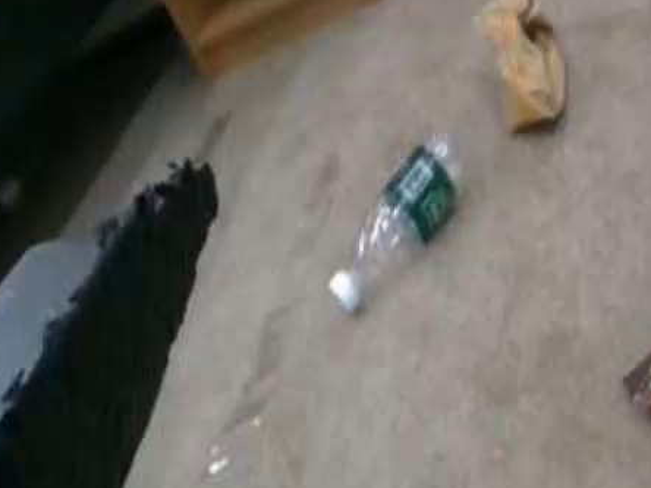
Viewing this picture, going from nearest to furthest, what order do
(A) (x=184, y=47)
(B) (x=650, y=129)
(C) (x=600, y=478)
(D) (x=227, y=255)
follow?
(C) (x=600, y=478) → (B) (x=650, y=129) → (D) (x=227, y=255) → (A) (x=184, y=47)

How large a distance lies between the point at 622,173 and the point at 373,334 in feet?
0.89

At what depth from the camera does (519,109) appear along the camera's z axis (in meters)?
0.75

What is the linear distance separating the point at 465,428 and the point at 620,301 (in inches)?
5.91

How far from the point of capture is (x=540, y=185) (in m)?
0.70

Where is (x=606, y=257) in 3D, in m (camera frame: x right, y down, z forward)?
(0.245, 0.010, 0.595)

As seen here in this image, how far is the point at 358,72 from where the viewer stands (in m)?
1.10

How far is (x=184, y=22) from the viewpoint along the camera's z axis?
1386mm

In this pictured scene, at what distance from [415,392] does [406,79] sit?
1.465ft

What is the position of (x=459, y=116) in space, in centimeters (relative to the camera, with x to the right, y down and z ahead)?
(16.6, -11.7, 86.2)

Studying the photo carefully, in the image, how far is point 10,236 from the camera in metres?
1.52

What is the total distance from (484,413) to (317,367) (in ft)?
0.69

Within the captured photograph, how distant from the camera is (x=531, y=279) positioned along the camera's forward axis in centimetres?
63.2

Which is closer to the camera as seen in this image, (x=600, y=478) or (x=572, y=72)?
(x=600, y=478)

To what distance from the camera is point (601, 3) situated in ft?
2.72

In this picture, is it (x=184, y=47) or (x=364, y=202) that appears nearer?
(x=364, y=202)

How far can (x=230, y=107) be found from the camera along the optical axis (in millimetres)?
1292

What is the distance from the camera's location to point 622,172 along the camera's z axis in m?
0.64

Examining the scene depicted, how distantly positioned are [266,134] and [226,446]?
486 mm

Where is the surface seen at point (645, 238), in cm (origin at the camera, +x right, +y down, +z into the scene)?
(27.4, -0.3, 57.9)

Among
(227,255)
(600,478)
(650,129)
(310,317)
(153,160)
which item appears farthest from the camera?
(153,160)

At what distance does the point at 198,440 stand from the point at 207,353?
105 millimetres

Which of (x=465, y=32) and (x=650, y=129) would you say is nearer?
(x=650, y=129)
